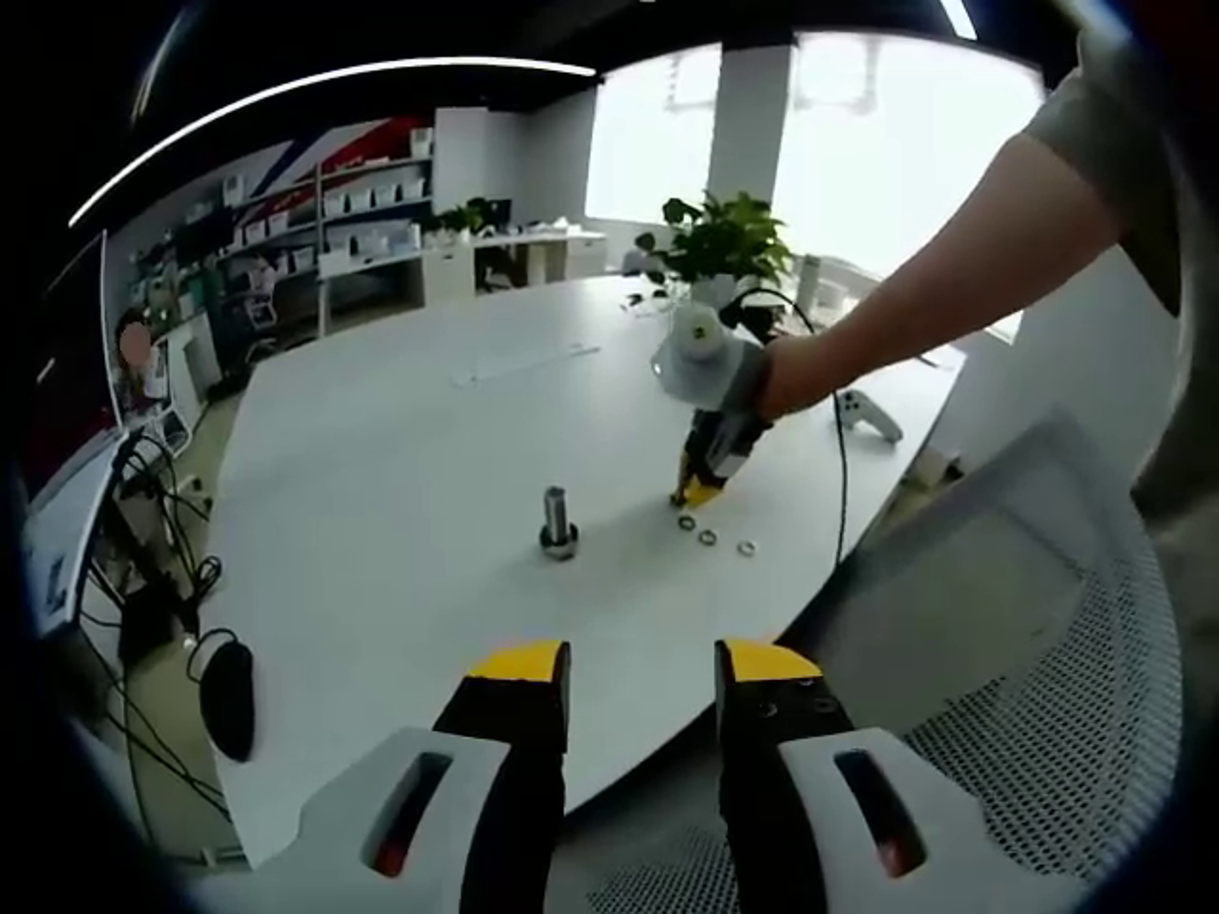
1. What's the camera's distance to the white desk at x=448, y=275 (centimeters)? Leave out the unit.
246.5
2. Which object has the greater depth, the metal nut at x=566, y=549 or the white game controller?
white game controller
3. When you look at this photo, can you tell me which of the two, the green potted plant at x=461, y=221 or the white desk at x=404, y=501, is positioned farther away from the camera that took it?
green potted plant
